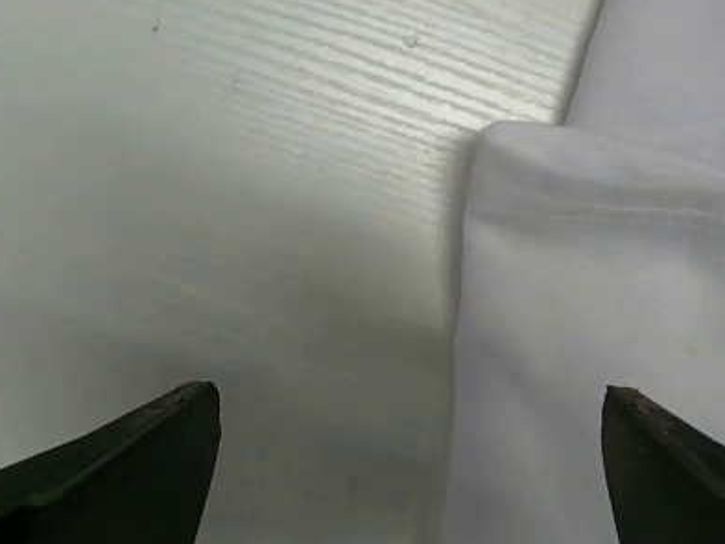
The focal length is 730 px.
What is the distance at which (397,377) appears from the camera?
0.22 meters

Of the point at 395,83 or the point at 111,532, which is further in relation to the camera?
the point at 395,83

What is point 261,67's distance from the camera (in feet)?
0.69

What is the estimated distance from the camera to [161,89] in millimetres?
211

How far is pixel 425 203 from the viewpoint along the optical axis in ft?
0.70

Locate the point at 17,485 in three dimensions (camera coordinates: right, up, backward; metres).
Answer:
(-0.043, -0.027, -0.094)

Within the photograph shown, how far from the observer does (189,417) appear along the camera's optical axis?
0.14m

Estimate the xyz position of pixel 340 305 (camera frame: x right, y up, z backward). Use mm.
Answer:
(-6, -10, -218)

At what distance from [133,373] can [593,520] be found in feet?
0.50

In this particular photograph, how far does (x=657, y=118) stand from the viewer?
8.30 inches

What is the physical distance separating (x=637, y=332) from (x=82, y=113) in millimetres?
175

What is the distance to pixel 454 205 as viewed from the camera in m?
0.21

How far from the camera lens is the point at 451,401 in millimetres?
222

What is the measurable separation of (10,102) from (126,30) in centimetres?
3.8

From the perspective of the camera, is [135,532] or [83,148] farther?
[83,148]

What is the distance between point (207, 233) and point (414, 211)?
0.06 metres

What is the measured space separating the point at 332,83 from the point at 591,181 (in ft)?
0.26

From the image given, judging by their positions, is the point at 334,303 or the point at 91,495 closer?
the point at 91,495

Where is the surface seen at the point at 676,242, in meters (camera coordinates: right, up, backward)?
(0.097, 0.009, -0.216)

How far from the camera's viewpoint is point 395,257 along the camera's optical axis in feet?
0.71

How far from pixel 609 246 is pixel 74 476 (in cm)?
16.7
